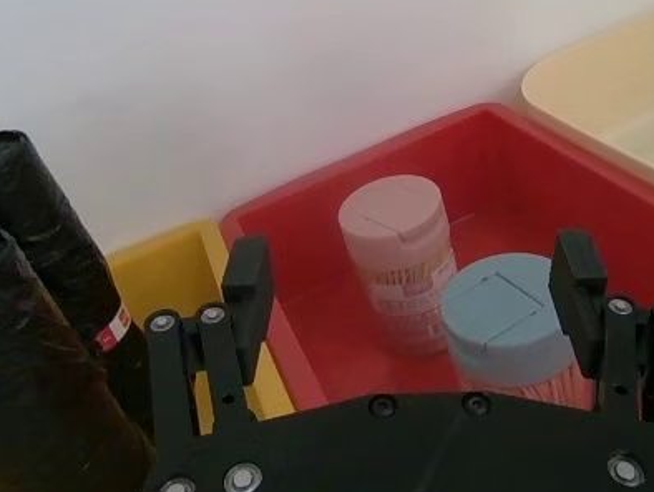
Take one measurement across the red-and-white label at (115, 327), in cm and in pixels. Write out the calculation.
Physical span: about 1.7 cm
Edge pixels: (99, 348), (128, 313)
Span in pixels = sqrt((128 - 99)^2 + (348 - 313)^2) = 45 px
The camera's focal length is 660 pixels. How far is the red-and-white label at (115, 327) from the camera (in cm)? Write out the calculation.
Depth = focal length * physical span / span in pixels = 660 * 1.7 / 45 = 24.9 cm
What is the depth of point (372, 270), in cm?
29.5
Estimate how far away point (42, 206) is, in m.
0.25
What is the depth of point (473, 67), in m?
0.40
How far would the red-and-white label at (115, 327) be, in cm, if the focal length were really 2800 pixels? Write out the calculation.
Depth = focal length * physical span / span in pixels = 2800 * 1.7 / 45 = 105.8 cm
